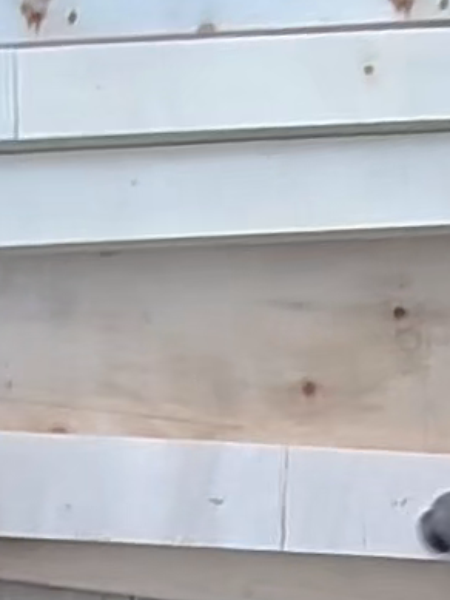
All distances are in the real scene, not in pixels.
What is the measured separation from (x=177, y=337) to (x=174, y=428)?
5.5 centimetres

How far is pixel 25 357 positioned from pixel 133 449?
9.0 cm

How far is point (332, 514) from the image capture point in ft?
1.741

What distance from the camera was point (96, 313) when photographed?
55.4 centimetres

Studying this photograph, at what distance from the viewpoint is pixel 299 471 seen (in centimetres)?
53.2

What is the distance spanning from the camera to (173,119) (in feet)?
1.754

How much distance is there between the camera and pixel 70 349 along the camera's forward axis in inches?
21.67

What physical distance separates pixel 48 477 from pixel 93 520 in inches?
1.38

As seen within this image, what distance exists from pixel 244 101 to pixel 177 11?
73 millimetres

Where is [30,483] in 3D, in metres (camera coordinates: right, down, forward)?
(-0.112, 0.105, 0.511)

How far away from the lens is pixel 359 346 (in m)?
0.566

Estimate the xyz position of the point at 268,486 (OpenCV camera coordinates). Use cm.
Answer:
(2.4, 10.7, 52.9)

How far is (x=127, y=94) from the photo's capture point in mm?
530

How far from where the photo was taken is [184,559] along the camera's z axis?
540 millimetres

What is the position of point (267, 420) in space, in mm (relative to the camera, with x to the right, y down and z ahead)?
(24, 72, 556)

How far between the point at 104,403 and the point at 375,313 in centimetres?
17.5

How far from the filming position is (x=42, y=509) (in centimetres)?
50.9

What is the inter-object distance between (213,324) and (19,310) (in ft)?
0.397
